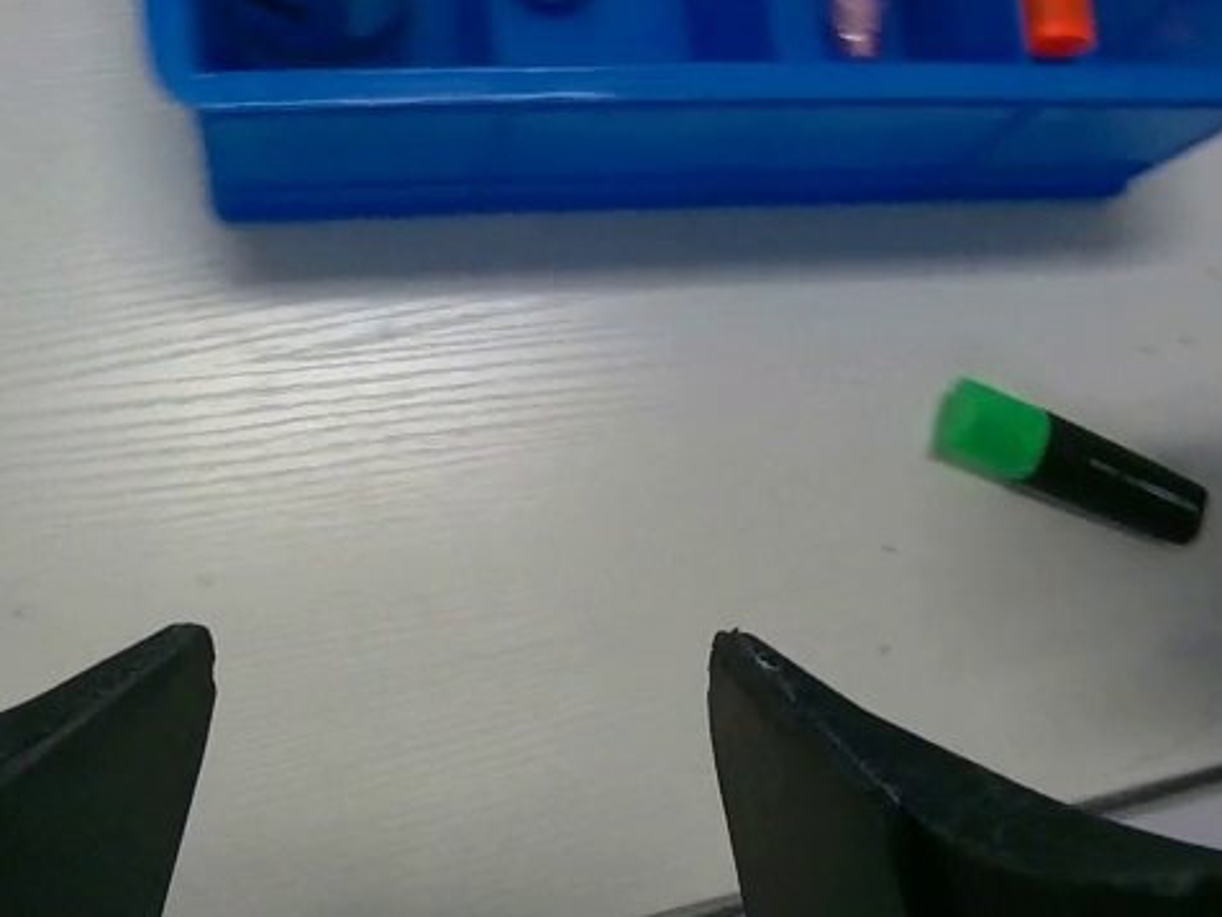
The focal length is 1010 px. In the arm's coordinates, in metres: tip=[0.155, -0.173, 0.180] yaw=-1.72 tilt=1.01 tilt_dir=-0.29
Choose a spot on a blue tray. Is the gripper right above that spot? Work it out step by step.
Blue tray: at (698, 85)
Where the gripper would land: (366, 651)
Offset right in the image ≈ 0.076 m
Offset up in the image ≈ 0.146 m
Image right, in the arm's axes = (cos(yaw), sin(yaw)) = (cos(-1.72), sin(-1.72)) = (-0.149, -0.989)
Image up, in the arm's axes = (-sin(yaw), cos(yaw)) = (0.989, -0.149)
Move = offset right × image right + offset up × image up = 0.076 × (-0.149, -0.989) + 0.146 × (0.989, -0.149) = (0.133, -0.097) m
Target = tip + move = (0.155, -0.173) + (0.133, -0.097) = (0.288, -0.270) m
Length of the move = √(0.133² + (-0.097)²) = 0.165 m
Lined up (within 0.02 m)? 0.165 ≥ 0.02, so no
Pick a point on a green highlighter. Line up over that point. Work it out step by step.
Green highlighter: at (992, 436)
Where the gripper would land: (366, 651)
Offset right in the image ≈ 0.210 m
Offset up in the image ≈ 0.073 m
Image right, in the arm's axes = (cos(yaw), sin(yaw)) = (cos(-1.72), sin(-1.72)) = (-0.149, -0.989)
Image up, in the arm's axes = (-sin(yaw), cos(yaw)) = (0.989, -0.149)
Move = offset right × image right + offset up × image up = 0.210 × (-0.149, -0.989) + 0.073 × (0.989, -0.149) = (0.041, -0.219) m
Target = tip + move = (0.155, -0.173) + (0.041, -0.219) = (0.196, -0.392) m
Length of the move = √(0.041² + (-0.219)²) = 0.223 m
Lined up to begin with (within 0.02 m)? 0.223 ≥ 0.02, so no
